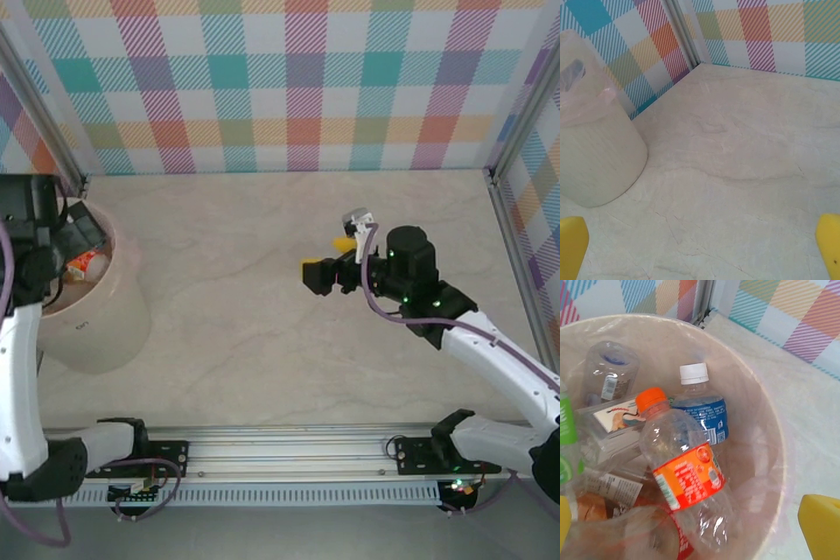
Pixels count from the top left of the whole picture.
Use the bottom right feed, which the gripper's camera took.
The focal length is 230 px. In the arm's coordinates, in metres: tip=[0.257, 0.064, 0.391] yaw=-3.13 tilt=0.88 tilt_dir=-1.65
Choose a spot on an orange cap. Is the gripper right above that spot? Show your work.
Orange cap: at (651, 399)
Where the gripper would land: (669, 515)
Gap right in the image ≈ -0.019 m
Gap up in the image ≈ 0.098 m
Image right, in the arm's axes = (cos(yaw), sin(yaw)) = (cos(-3.13), sin(-3.13)) = (-1.000, -0.012)
Image up, in the arm's axes = (-sin(yaw), cos(yaw)) = (0.012, -1.000)
Move = gap right × image right + gap up × image up = -0.019 × (-1.000, -0.012) + 0.098 × (0.012, -1.000) = (0.020, -0.098) m
Target = tip + move = (0.257, 0.064) + (0.020, -0.098) = (0.277, -0.034) m
Distance to move = √(0.020² + (-0.098)²) = 0.100 m
Lined up (within 0.02 m)? 0.100 ≥ 0.02, so no
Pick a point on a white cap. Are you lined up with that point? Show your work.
White cap: at (694, 374)
Where the gripper would land: (669, 515)
Gap right in the image ≈ 0.024 m
Gap up in the image ≈ 0.136 m
Image right, in the arm's axes = (cos(yaw), sin(yaw)) = (cos(-3.13), sin(-3.13)) = (-1.000, -0.012)
Image up, in the arm's axes = (-sin(yaw), cos(yaw)) = (0.012, -1.000)
Move = gap right × image right + gap up × image up = 0.024 × (-1.000, -0.012) + 0.136 × (0.012, -1.000) = (-0.022, -0.136) m
Target = tip + move = (0.257, 0.064) + (-0.022, -0.136) = (0.235, -0.072) m
Distance to move = √((-0.022)² + (-0.136)²) = 0.138 m
Lined up (within 0.02 m)? 0.138 ≥ 0.02, so no
